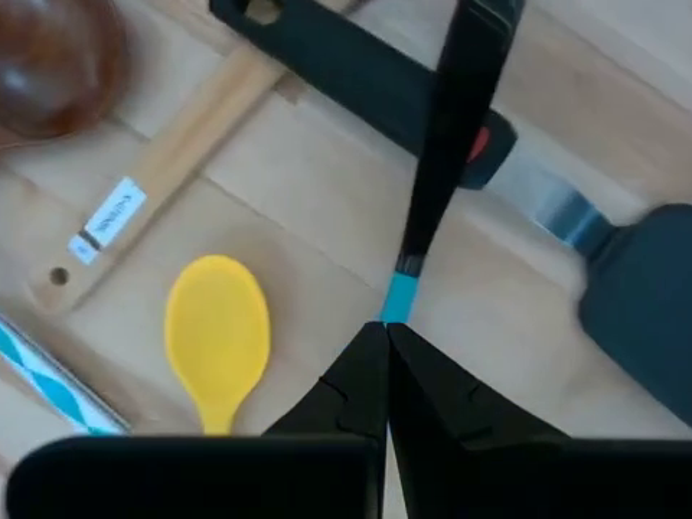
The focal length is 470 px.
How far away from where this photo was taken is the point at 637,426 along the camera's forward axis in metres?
0.198

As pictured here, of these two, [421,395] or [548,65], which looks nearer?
[421,395]

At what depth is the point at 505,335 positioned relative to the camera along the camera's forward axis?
19.5 centimetres

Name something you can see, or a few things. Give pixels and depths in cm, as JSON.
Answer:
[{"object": "black spatula", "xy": [688, 317], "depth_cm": 18.3}, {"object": "thin black-and-teal utensil", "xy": [436, 173], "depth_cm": 15.5}]

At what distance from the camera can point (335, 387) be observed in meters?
0.070

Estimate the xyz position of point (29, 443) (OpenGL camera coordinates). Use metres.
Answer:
(-0.152, -0.088, -0.220)

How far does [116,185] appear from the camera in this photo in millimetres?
195

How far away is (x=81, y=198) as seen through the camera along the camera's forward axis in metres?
0.197

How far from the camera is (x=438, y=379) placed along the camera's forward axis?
0.073m

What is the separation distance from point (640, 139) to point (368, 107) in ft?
0.355

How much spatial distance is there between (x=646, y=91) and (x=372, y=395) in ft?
0.578

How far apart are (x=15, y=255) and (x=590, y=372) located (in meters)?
0.254

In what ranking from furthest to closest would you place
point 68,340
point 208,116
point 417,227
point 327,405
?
1. point 68,340
2. point 208,116
3. point 417,227
4. point 327,405

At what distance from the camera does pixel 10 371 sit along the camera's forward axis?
21.4 centimetres

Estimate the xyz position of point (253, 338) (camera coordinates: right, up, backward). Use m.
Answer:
(-0.038, -0.032, -0.189)

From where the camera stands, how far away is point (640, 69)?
0.176 meters

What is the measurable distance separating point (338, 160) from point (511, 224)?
0.243 ft

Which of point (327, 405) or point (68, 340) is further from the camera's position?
point (68, 340)
